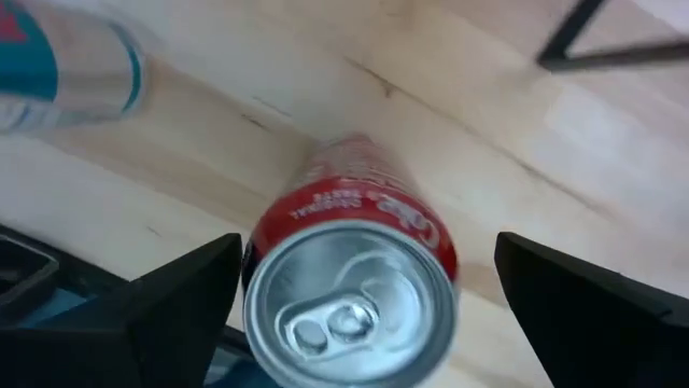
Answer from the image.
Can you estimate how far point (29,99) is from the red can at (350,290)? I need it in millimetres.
approximately 131 mm

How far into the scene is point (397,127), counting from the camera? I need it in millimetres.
approximately 196 mm

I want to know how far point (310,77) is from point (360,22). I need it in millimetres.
approximately 38 mm

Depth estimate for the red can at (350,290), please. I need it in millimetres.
approximately 85 mm

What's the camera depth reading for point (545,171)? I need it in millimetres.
approximately 199 mm

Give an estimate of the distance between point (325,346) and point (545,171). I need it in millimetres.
approximately 171 mm

